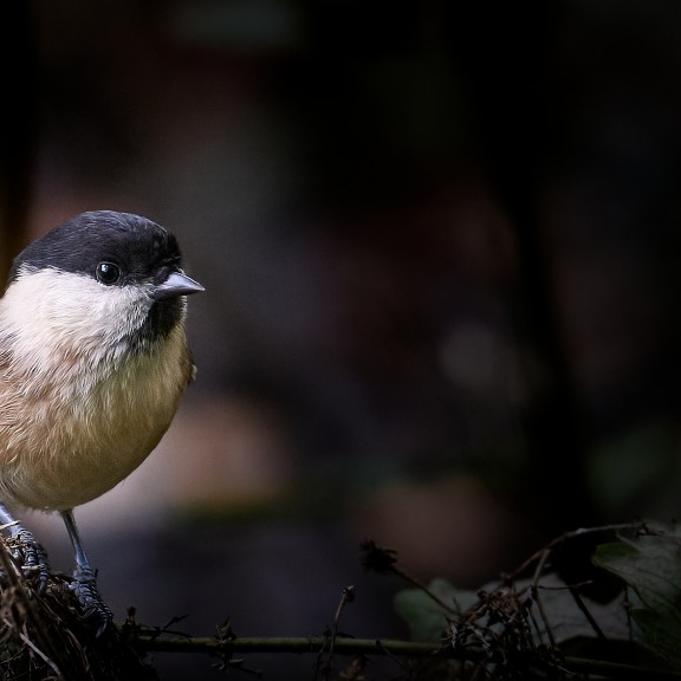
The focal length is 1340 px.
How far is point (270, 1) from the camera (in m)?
0.301
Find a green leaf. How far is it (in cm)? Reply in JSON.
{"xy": [662, 590], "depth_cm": 20.7}
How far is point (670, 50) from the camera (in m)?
0.322
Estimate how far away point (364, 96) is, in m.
0.321
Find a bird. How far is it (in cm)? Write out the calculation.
Pixel: (70, 377)
Endpoints: (27, 569), (127, 214)
Apparent size = sqrt((127 - 27)^2 + (569 - 214)^2) = 369 px
True size: about 6.6 cm
Distance = focal length * true size / apparent size = 1340 * 6.6 / 369 = 24.0 cm
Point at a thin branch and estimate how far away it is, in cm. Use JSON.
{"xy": [471, 654], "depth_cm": 21.4}
